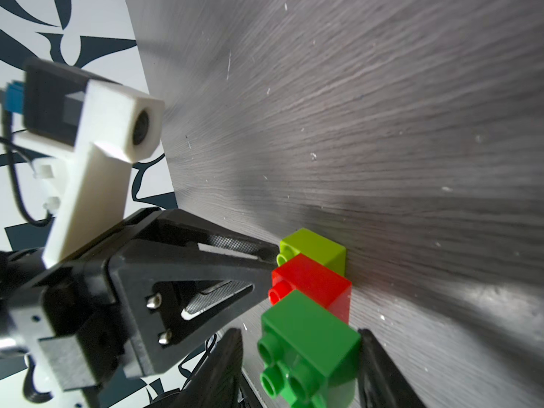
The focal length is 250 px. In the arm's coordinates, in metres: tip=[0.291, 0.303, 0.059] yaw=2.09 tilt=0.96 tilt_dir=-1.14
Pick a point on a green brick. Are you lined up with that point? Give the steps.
Green brick: at (307, 339)
Spot straight below the gripper: (305, 340)
Offset right in the picture ≈ 0.008 m
Offset up in the picture ≈ 0.012 m
Picture right, in the arm's axes = (cos(yaw), sin(yaw)) = (cos(2.09), sin(2.09)) = (-0.496, 0.868)
Picture up, in the arm's axes = (-sin(yaw), cos(yaw)) = (-0.868, -0.496)
Move = offset right × picture right + offset up × picture up = 0.008 × (-0.496, 0.868) + 0.012 × (-0.868, -0.496) = (-0.014, 0.001) m
New position = tip + move = (0.291, 0.303) + (-0.014, 0.001) = (0.277, 0.304) m
Length of the move = √((-0.014)² + 0.001²) = 0.014 m
Lined up (within 0.02 m)? 0.014 < 0.02, so yes
